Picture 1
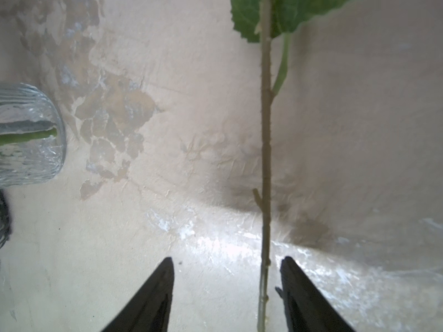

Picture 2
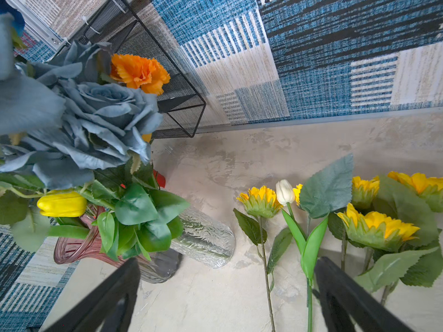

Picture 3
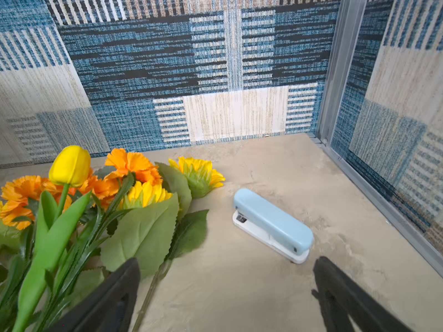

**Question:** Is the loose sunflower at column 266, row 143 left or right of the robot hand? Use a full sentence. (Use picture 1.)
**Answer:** The loose sunflower at column 266, row 143 is positioned to the gripper's right.

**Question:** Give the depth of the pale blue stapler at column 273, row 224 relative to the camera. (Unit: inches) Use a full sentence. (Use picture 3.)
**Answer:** From where the picture was taken, the pale blue stapler at column 273, row 224 is about 8.8 inches away.

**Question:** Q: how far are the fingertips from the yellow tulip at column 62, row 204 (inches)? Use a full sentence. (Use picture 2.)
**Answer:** Measured at the fingertips, my distance to the yellow tulip at column 62, row 204 is 8.8 inches.

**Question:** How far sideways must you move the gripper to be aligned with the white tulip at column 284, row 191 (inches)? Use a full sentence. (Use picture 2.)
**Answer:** The off-center distance of the white tulip at column 284, row 191 from the gripper centerline is 4.0 inches right.

